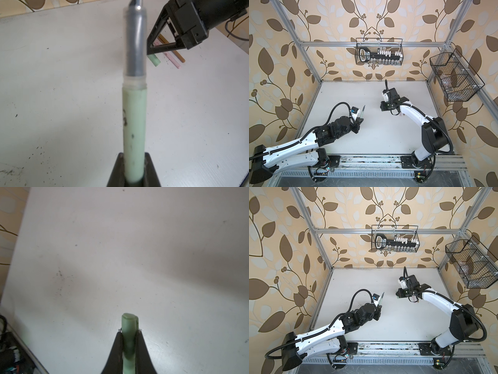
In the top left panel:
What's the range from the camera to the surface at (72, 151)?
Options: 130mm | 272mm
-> 272mm
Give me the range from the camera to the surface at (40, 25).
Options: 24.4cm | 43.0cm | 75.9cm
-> 43.0cm
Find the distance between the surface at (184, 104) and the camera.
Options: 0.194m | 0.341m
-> 0.341m
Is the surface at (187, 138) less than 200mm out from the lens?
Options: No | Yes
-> No
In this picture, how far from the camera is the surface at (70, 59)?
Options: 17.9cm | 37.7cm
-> 37.7cm
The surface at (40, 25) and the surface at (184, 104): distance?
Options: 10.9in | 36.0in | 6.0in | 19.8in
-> 19.8in
